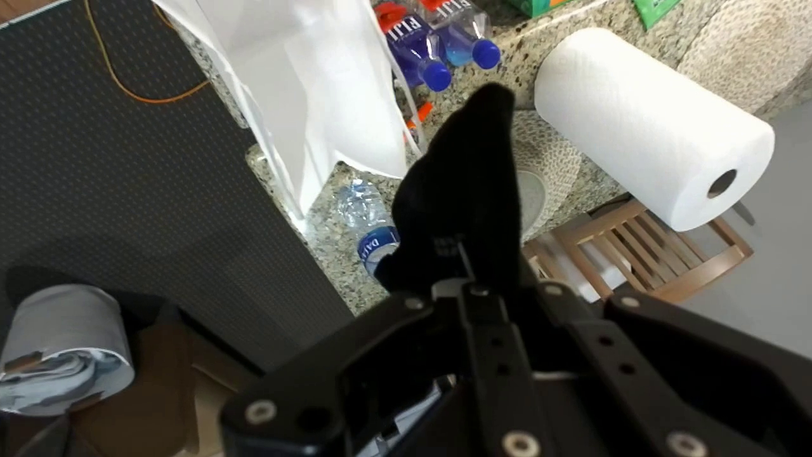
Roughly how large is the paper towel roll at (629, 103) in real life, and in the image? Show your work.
Actual span ≈ 30.6 cm
Opposite edges: (558, 46), (743, 194)
Span in the image = √((743 − 558)² + (194 − 46)²) = 237 px
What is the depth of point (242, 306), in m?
2.154
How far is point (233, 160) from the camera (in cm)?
163.4
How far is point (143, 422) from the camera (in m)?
1.634
